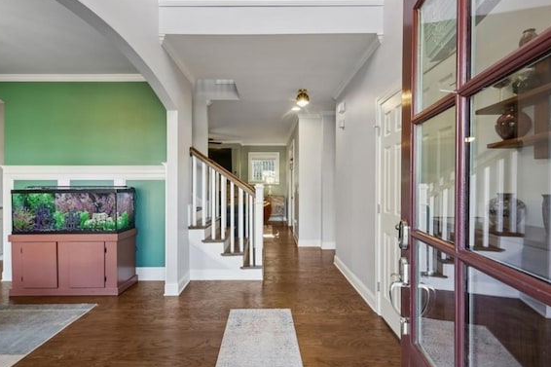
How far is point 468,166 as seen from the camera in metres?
0.76

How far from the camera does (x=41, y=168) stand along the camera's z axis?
3.75m

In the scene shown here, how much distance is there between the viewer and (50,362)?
208 centimetres

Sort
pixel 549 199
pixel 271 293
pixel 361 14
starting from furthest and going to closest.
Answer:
pixel 271 293, pixel 361 14, pixel 549 199

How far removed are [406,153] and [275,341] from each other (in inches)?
73.6

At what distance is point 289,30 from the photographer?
2899 mm

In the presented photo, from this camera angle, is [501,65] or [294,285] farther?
[294,285]

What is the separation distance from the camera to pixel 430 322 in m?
0.99

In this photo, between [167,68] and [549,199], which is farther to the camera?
[167,68]

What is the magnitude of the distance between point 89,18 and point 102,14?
0.09 m

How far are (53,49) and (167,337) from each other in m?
2.97

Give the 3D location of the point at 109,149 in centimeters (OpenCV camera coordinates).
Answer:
(-205, -42, 385)

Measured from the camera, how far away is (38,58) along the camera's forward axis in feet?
10.9

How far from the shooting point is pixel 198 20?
2.91 meters

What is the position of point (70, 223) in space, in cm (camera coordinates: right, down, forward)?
(-223, 43, 338)

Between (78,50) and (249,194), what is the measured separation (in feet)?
7.76

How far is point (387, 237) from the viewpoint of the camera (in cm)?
269

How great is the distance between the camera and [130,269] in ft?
12.1

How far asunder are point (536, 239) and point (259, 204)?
11.2ft

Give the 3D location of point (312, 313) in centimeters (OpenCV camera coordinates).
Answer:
(34, 118, 287)

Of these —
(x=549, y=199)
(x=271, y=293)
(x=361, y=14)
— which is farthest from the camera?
(x=271, y=293)

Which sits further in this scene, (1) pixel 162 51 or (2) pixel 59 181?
(2) pixel 59 181

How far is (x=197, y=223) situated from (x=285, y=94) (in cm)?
230
